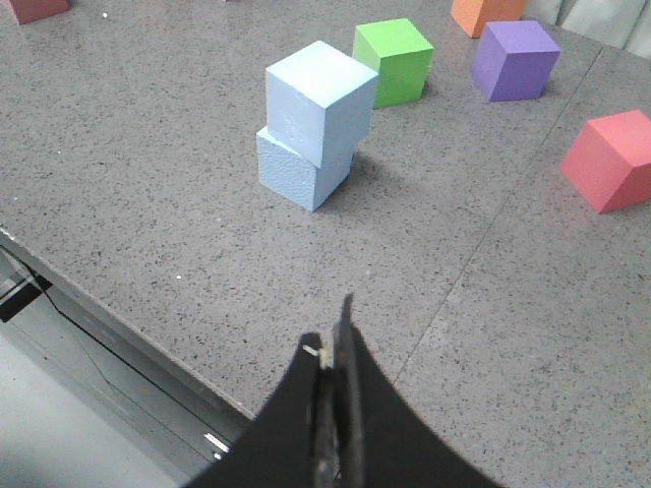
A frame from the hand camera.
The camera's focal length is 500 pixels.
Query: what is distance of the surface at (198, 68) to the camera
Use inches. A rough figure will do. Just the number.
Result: 22
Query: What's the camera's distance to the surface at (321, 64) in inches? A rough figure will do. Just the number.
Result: 15
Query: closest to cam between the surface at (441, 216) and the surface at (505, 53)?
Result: surface at (441, 216)
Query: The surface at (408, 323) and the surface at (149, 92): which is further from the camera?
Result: surface at (149, 92)
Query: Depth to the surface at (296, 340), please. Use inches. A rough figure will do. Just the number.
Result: 14
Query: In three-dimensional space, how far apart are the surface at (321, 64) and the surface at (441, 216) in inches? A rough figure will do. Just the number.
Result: 7
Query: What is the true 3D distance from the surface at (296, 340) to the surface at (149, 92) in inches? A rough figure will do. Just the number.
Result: 13
